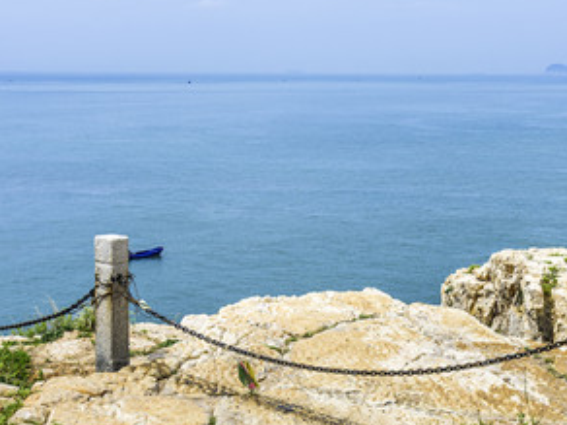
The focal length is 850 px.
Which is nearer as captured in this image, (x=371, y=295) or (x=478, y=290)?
(x=371, y=295)

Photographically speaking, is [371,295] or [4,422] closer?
[4,422]

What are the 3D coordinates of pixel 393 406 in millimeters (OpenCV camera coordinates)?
(1217, 2141, 9354)

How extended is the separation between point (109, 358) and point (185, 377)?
1.00 m

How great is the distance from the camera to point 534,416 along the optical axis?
9260 mm

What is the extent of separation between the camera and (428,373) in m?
9.31

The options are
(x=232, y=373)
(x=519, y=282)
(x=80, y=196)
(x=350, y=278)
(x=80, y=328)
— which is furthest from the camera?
(x=80, y=196)

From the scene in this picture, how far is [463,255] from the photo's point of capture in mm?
44540

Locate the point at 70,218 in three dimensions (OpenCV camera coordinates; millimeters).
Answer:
(-13591, 353, 55907)

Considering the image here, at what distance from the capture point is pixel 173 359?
10.9 m

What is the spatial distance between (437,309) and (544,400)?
4.05m

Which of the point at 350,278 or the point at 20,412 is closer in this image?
the point at 20,412

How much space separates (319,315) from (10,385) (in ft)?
14.3

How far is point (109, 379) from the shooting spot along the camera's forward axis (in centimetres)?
1025

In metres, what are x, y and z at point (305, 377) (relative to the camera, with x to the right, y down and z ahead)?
(0.28, 1.98, 10.25)

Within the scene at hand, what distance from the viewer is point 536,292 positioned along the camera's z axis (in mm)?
21146

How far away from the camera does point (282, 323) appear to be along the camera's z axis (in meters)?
12.2

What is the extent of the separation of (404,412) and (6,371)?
5.02 m

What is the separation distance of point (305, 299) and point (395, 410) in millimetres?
4461

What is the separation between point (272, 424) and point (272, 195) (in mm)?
54460

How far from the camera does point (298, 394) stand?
31.9 ft

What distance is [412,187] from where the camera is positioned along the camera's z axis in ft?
214

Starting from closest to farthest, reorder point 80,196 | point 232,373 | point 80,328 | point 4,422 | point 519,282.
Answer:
point 4,422, point 232,373, point 80,328, point 519,282, point 80,196
